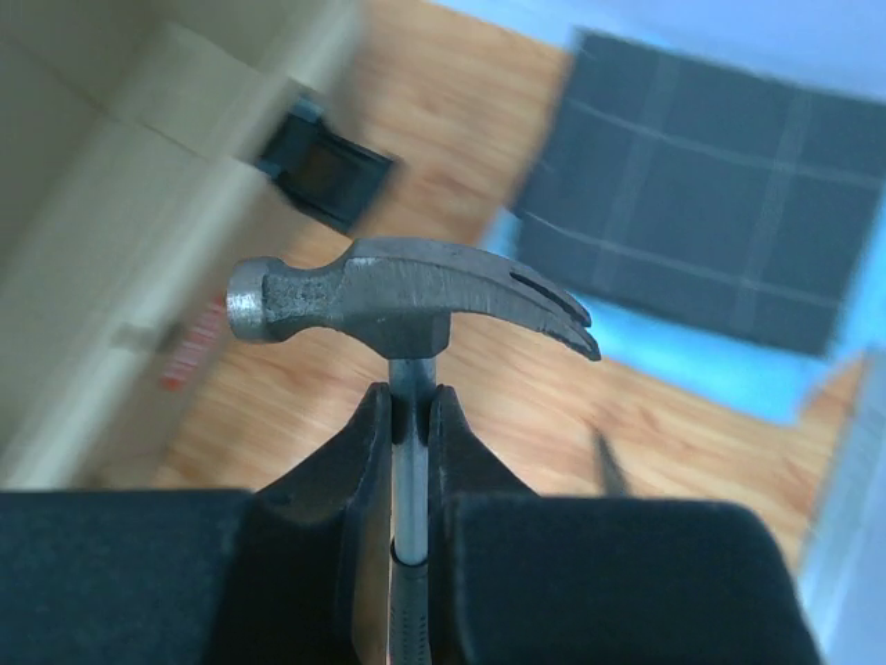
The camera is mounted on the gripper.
The red label, when compared with the black latch in the photo, sits on the left.
For the red label versus the black latch in the camera frame, the vertical direction is down.
